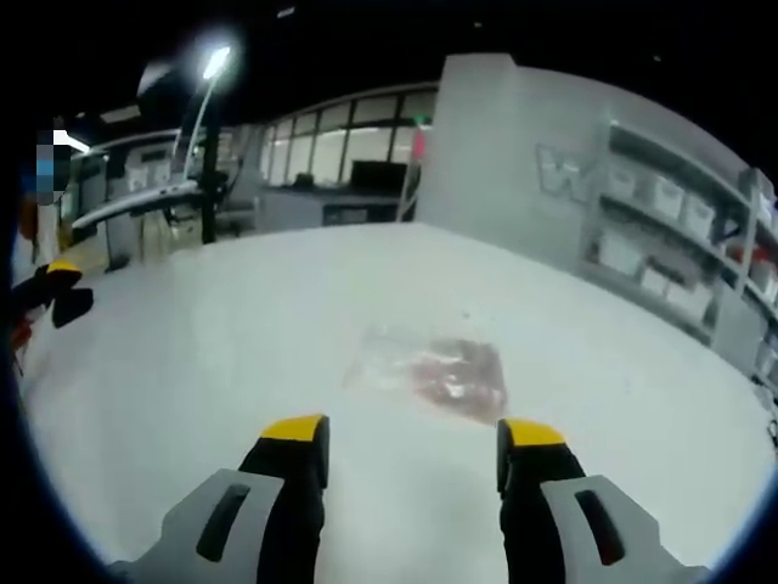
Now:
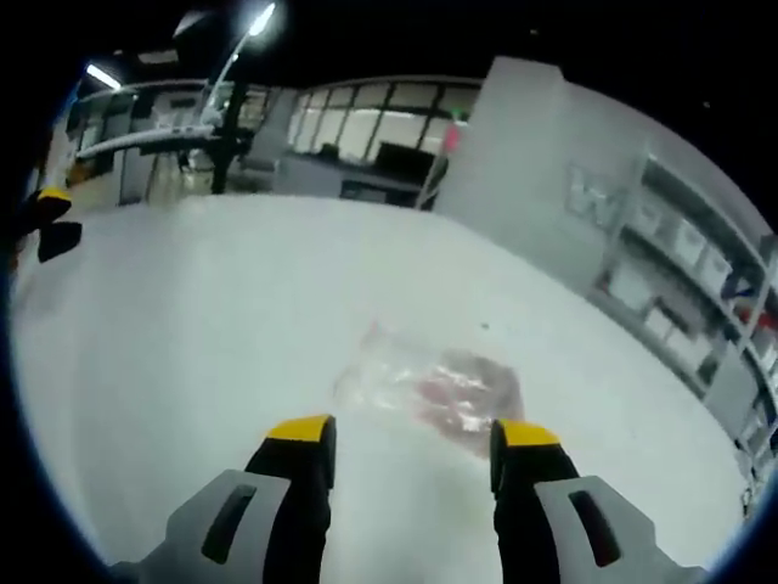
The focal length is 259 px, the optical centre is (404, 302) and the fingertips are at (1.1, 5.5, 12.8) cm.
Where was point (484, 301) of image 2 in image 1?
[466, 291]
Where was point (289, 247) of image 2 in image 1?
[287, 280]
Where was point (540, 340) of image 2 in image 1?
[523, 317]
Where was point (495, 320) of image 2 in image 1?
[477, 306]
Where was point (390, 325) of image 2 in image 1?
[383, 324]
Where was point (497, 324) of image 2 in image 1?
[480, 309]
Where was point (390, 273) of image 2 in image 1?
[378, 285]
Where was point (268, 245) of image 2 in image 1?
[267, 281]
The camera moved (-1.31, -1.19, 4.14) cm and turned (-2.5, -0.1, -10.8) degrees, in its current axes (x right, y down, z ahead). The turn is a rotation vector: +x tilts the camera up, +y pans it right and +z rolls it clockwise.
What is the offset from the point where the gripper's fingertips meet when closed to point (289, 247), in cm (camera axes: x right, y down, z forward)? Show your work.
In image 1: (287, 280)
Lens distortion: small
With the camera's turn undone = (287, 280) rotated by (2.5, 0.1, 10.8) degrees = (294, 247)
Parallax in x = 294 - 289 = 5 px, too small to triangulate
Depth by eye ≈ 29.4 cm
Right of the camera ≈ -14.3 cm
Down from the camera ≈ -6.8 cm
Offset = (right, down, depth) - fingertips = (-14.3, -6.8, 29.4) - (1.1, 5.5, 12.8) = (-15.4, -12.3, 16.6) cm
Between the fingers? no
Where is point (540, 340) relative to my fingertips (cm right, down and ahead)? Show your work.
In image 1: (523, 317)
Lens distortion: too large to triangulate
Depth by eye ≈ 31.1 cm
Right of the camera ≈ 18.1 cm
Down from the camera ≈ 5.1 cm
Offset = (right, down, depth) - fingertips = (18.1, 5.1, 31.1) - (1.1, 5.5, 12.8) = (17.0, -0.4, 18.3) cm
Between the fingers? no
